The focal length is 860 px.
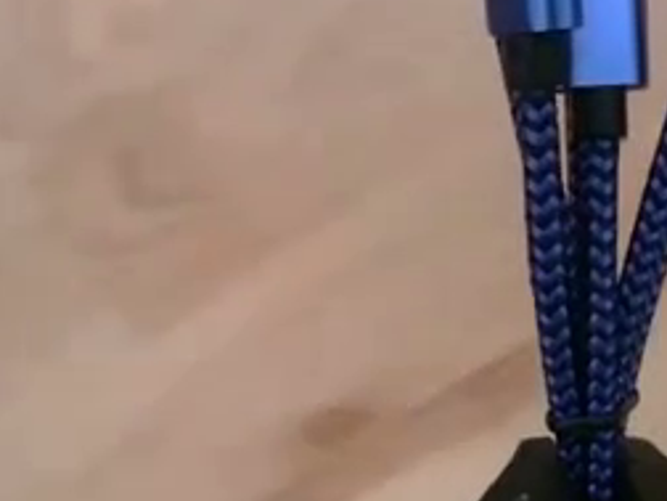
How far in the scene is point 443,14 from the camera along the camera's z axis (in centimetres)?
18.0

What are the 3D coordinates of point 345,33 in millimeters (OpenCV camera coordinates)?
(4, -45, 186)

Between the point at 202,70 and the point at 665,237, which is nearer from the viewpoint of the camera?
the point at 665,237

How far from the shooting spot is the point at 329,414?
201mm

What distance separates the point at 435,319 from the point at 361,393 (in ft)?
0.082

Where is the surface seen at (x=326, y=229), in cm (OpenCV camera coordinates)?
(-0.1, -0.4, 19.4)

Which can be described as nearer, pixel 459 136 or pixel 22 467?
pixel 459 136

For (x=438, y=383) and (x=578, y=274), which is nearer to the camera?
(x=578, y=274)

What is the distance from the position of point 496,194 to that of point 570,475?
0.335 feet

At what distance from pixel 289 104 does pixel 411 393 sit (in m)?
0.069

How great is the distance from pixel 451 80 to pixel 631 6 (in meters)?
0.100

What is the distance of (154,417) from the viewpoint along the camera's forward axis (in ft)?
0.697

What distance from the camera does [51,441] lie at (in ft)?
0.723

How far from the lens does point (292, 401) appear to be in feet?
0.665

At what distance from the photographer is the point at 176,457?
0.213 metres

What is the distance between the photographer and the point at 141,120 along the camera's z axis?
0.657 feet

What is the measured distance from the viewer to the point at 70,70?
0.203 meters
